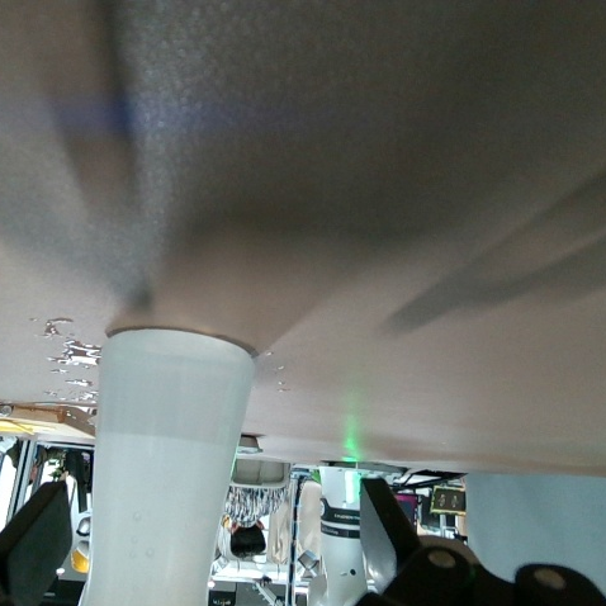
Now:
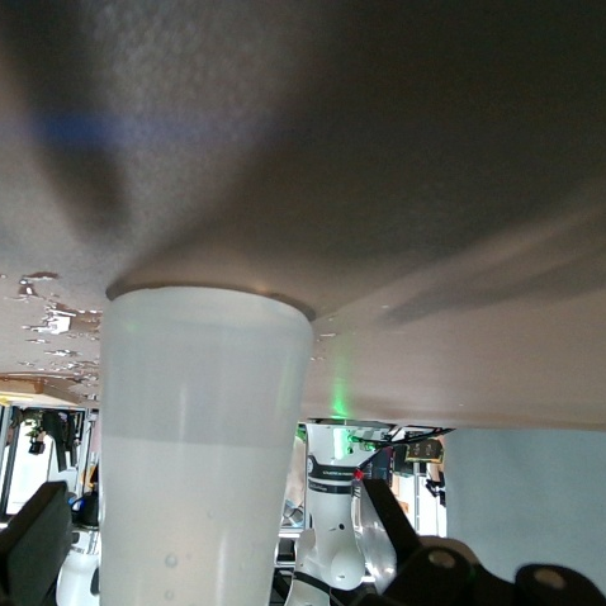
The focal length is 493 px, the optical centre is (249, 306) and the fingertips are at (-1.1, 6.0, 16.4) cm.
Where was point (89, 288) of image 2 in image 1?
[94, 328]
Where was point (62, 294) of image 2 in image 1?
[76, 333]
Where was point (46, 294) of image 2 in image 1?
[64, 333]
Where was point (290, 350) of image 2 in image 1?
[233, 377]
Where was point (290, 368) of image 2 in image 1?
[232, 391]
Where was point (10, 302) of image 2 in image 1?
[39, 338]
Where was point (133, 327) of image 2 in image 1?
[122, 358]
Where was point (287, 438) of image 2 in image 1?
[228, 451]
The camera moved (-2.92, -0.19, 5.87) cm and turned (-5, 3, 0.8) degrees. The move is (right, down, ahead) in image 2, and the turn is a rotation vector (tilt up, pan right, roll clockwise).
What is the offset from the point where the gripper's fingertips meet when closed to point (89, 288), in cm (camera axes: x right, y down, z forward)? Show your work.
Same point in image 1: (94, 328)
Lens distortion: small
Without the rotation = (94, 328) rotated by (5, -3, -0.8) degrees = (65, 287)
Parallax in x = 65 - 89 = -24 px
Pixels from centre = 65 - 249 = -184 px
Depth = (focal length * move right - pixels from centre * move ahead) / parallax = (493 * (-2.92) - (-184) * 5.87) / (-24) = (-1439.56 - (-1080.08)) / (-24) = -359.48 / (-24) = 15.0 cm
Right of the camera = (x - centre x) * depth / focal length = (89 - 249) * 15.0 / 493 = -4.9 cm
Down from the camera = (y - centre y) * depth / focal length = (288 - 306) * 15.0 / 493 = -0.5 cm
From the fingertips = (right, down, depth) - fingertips = (-4.9, -0.5, 15.0) - (-1.1, 6.0, 16.4) = (-3.8, -6.5, -1.4) cm
If I closed now, would that point be between the fingertips? no
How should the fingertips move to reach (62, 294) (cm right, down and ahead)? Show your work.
Same point in image 1: (76, 333)
Lens distortion: small
Without the rotation = (76, 333) rotated by (5, -3, -0.8) degrees = (47, 293)
Parallax in x = 47 - 62 = -15 px
Pixels from centre = 47 - 249 = -202 px
Depth = (focal length * move right - pixels from centre * move ahead) / parallax = (493 * (-2.92) - (-202) * 5.87) / (-15) = (-1439.56 - (-1185.74)) / (-15) = -253.82 / (-15) = 16.9 cm
Right of the camera = (x - centre x) * depth / focal length = (62 - 249) * 16.9 / 493 = -6.4 cm
Down from the camera = (y - centre y) * depth / focal length = (294 - 306) * 16.9 / 493 = -0.4 cm
From the fingertips = (right, down, depth) - fingertips = (-6.4, -0.4, 16.9) - (-1.1, 6.0, 16.4) = (-5.3, -6.4, 0.5) cm
If I closed now, would that point be between the fingertips? no
